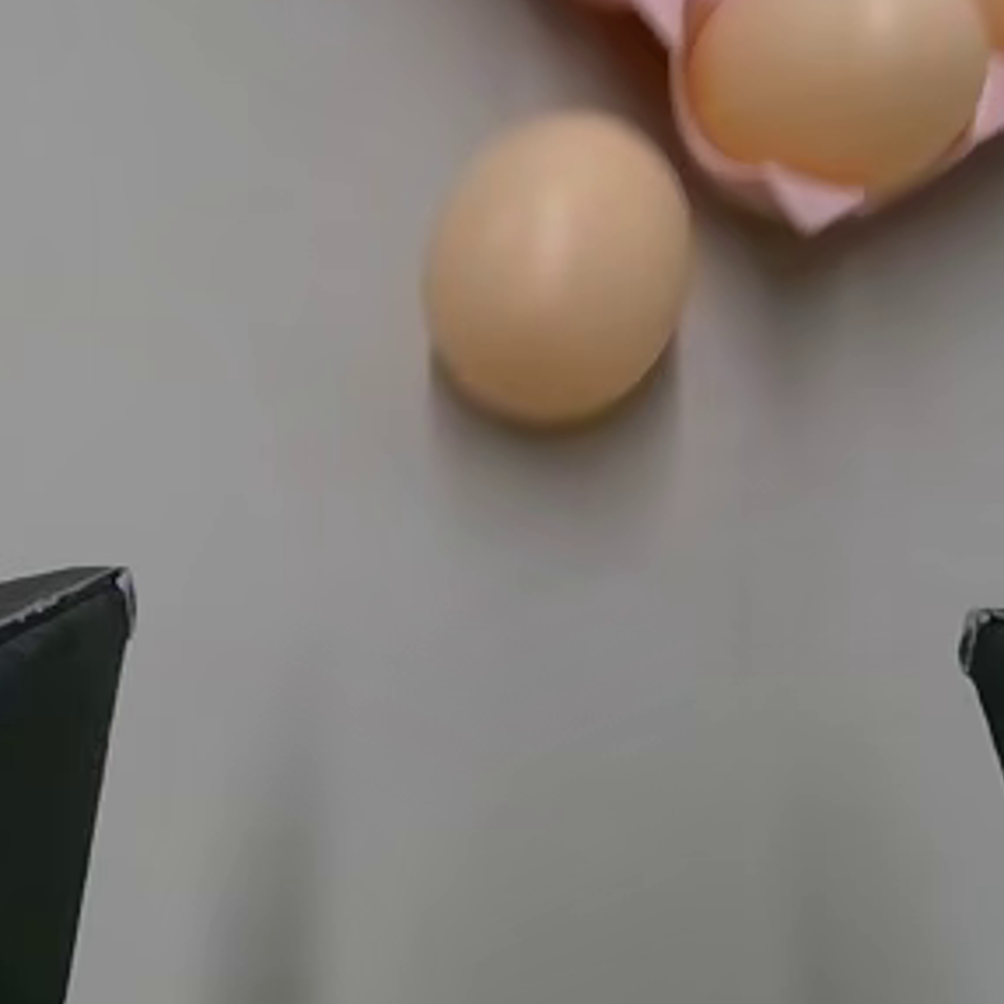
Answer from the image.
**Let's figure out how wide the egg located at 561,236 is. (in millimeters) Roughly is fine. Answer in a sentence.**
Side to side, the width of the egg located at 561,236 is about 39mm.

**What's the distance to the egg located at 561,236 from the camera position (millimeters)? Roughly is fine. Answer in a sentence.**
The egg located at 561,236 appears at a camera distance of 196mm.

